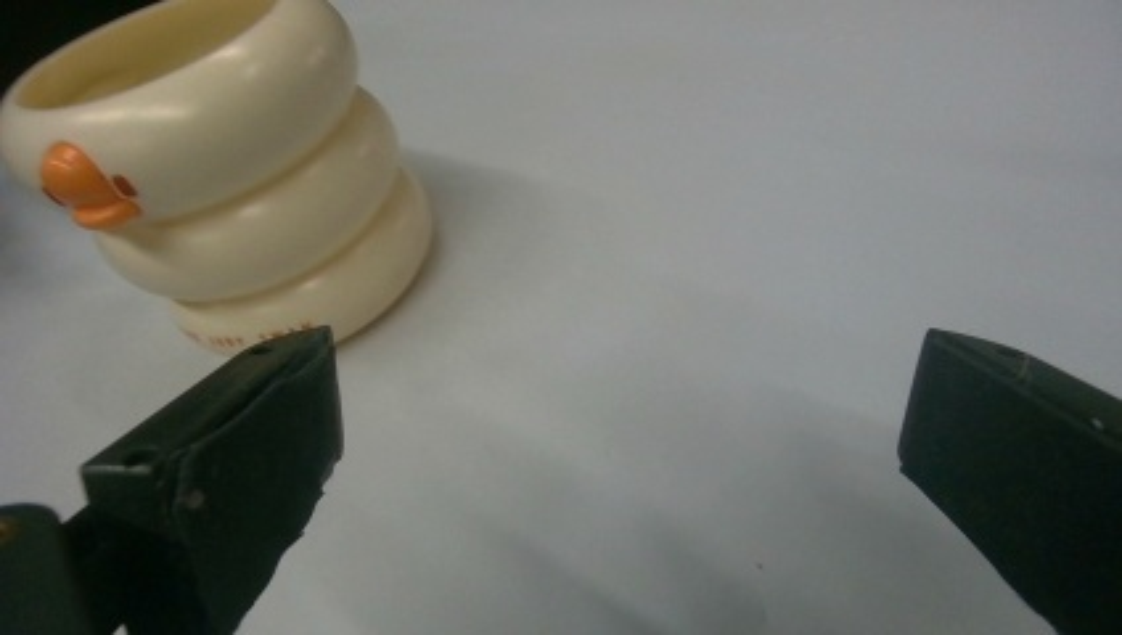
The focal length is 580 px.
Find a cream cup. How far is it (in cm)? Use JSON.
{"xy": [223, 252], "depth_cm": 16.0}
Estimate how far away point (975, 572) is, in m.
0.122
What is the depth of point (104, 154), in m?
0.137
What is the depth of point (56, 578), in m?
0.050
